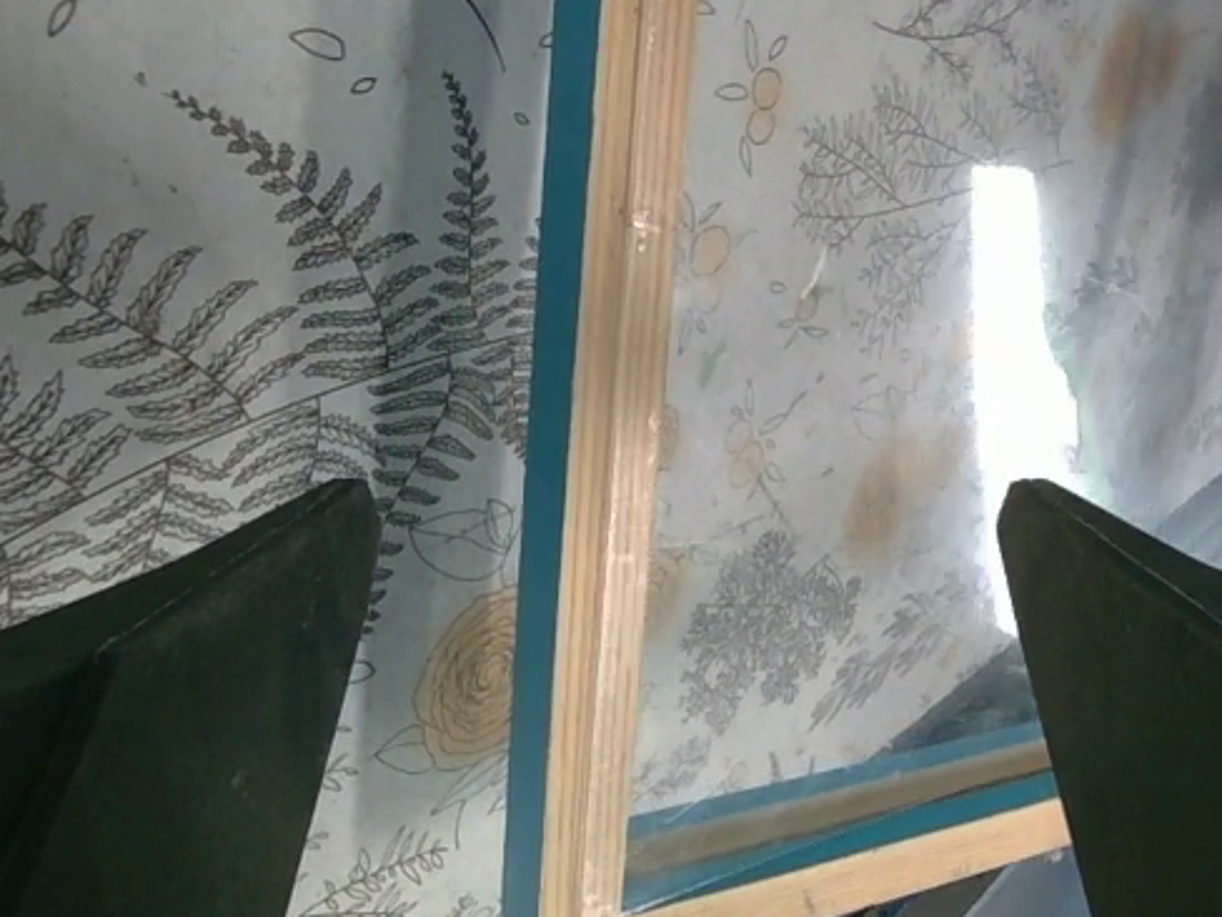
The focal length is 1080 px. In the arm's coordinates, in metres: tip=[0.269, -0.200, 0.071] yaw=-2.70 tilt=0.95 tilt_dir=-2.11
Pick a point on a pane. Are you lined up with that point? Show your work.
Pane: pixel (1075, 261)
Going straight down, the gripper lands at: (429, 371)
Error right in the image ≈ 0.272 m
Error up in the image ≈ -0.045 m (measured parallel to the ground, though from here the point appears above the landing spot)
Image right, in the arm's axes = (cos(yaw), sin(yaw)) = (cos(-2.70), sin(-2.70)) = (-0.904, -0.427)
Image up, in the arm's axes = (-sin(yaw), cos(yaw)) = (0.427, -0.904)
Move = error right · image right + error up · image up = 0.272 · (-0.904, -0.427) + (-0.045) · (0.427, -0.904) = (-0.265, -0.075) m
Target = tip + move = (0.269, -0.200) + (-0.265, -0.075) = (0.004, -0.275) m
Distance to move = √((-0.265)² + (-0.075)²) = 0.275 m
Lined up (within 0.02 m)? 0.275 ≥ 0.02, so no
